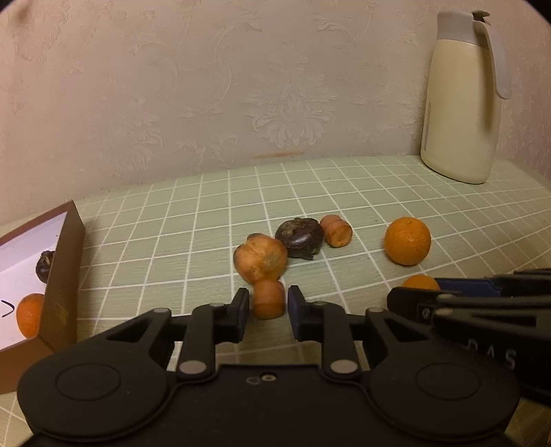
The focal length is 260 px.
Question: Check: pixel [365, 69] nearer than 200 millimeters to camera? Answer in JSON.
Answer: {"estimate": false}

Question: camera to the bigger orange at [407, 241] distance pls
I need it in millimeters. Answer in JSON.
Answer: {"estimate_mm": 171}

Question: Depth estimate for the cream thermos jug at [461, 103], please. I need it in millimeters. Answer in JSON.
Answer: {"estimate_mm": 242}

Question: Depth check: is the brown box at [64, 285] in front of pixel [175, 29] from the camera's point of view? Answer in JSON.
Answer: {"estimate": true}

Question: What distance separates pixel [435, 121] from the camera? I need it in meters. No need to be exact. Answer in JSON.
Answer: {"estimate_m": 0.29}

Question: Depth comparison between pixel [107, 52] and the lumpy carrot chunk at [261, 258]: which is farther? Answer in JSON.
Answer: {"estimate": "pixel [107, 52]"}

